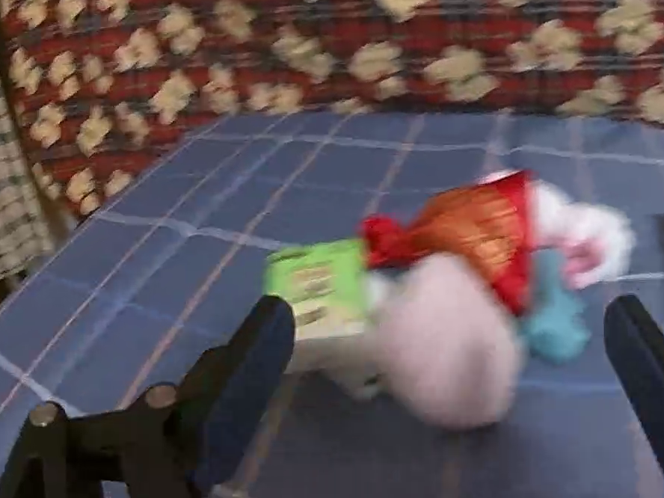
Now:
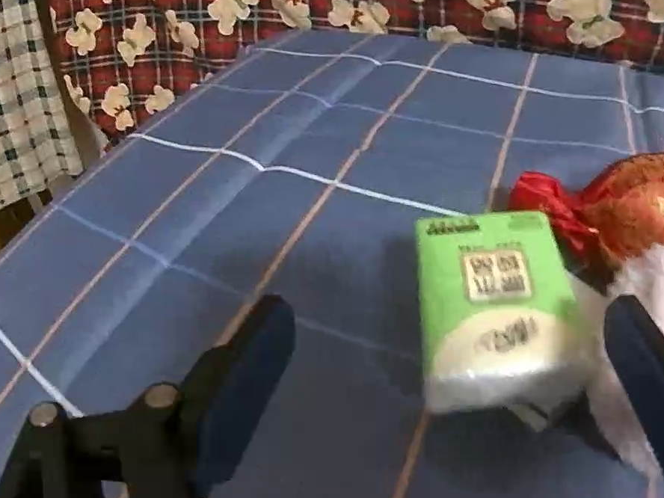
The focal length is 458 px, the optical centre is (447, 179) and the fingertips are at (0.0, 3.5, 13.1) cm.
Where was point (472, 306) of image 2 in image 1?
[292, 302]
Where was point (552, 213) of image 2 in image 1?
[387, 242]
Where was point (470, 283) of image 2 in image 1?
[294, 288]
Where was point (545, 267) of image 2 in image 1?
[344, 274]
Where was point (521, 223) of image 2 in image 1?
[338, 248]
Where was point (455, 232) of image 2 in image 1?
[291, 258]
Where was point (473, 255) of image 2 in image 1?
[299, 271]
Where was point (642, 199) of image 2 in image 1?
[445, 223]
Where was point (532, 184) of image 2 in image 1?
[375, 223]
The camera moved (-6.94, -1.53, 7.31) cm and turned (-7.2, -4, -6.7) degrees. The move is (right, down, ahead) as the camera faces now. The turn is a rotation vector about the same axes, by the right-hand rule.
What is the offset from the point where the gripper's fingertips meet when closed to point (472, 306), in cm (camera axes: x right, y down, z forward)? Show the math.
Same point in image 1: (292, 302)
Lens distortion: too large to triangulate
Estimated depth ≈ 13.3 cm
Right of the camera = (x - centre x) · depth / focal length = (472 - 447) · 13.3 / 458 = 0.7 cm
Down from the camera = (y - centre y) · depth / focal length = (306 - 179) · 13.3 / 458 = 3.7 cm
Offset = (right, down, depth) - fingertips = (0.7, 3.7, 13.3) - (0.0, 3.5, 13.1) = (0.7, 0.2, 0.2) cm
Between the fingers? yes
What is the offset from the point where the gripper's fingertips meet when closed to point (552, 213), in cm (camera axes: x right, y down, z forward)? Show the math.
Same point in image 1: (387, 242)
Lens distortion: small
Corrected for the turn = (387, 242) rotated by (7.2, 4, 6.7) degrees = (416, 178)
Parallax in x = 416 - 552 = -136 px
Pixels from centre = 416 - 447 = -31 px
Depth = (focal length · move right - pixels from centre · move ahead) / parallax = (458 · (-6.94) - (-31) · 7.31) / (-136) = (-3178.52 - (-226.61)) / (-136) = -2951.91 / (-136) = 21.7 cm
Right of the camera = (x - centre x) · depth / focal length = (552 - 447) · 21.7 / 458 = 5.0 cm
Down from the camera = (y - centre y) · depth / focal length = (213 - 179) · 21.7 / 458 = 1.6 cm
Offset = (right, down, depth) - fingertips = (5.0, 1.6, 21.7) - (0.0, 3.5, 13.1) = (5.0, -1.9, 8.6) cm
Between the fingers? no
